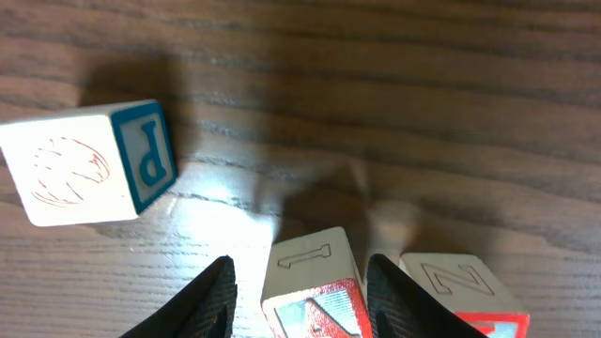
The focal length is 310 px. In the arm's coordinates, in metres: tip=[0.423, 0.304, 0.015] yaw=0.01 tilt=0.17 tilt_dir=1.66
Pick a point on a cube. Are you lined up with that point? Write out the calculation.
Cube: pixel (312, 299)
Going straight down, the gripper lands at: (297, 279)
Error right in the picture ≈ 0.005 m
Error up in the picture ≈ -0.002 m
Picture right, in the arm's axes = (cos(yaw), sin(yaw)) = (cos(0.01), sin(0.01)) = (1.000, 0.010)
Picture up, in the arm's axes = (-sin(yaw), cos(yaw)) = (-0.010, 1.000)
Move = error right × picture right + error up × picture up = 0.005 × (1.000, 0.010) + (-0.002) × (-0.010, 1.000) = (0.005, -0.002) m
Target = tip + move = (0.423, 0.304) + (0.005, -0.002) = (0.428, 0.302) m
Length of the move = √(0.005² + (-0.002)²) = 0.005 m
Lined up (within 0.02 m)? 0.005 < 0.02, so yes
